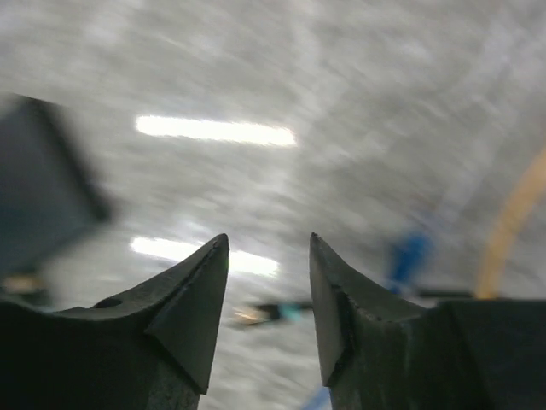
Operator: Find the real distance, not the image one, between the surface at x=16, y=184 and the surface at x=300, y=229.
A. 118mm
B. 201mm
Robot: B. 201mm
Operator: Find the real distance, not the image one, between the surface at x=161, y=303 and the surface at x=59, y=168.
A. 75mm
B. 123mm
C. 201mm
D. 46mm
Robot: C. 201mm
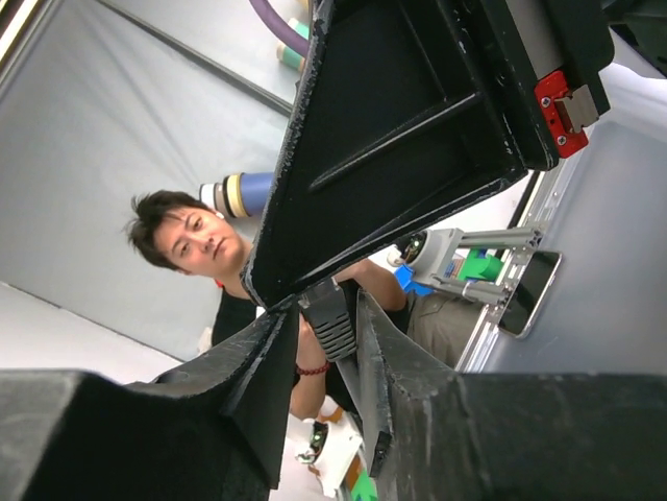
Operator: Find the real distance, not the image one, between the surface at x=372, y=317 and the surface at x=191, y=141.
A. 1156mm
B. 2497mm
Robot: B. 2497mm
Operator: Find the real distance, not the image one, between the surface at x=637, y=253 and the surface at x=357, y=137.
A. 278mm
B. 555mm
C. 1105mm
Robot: B. 555mm
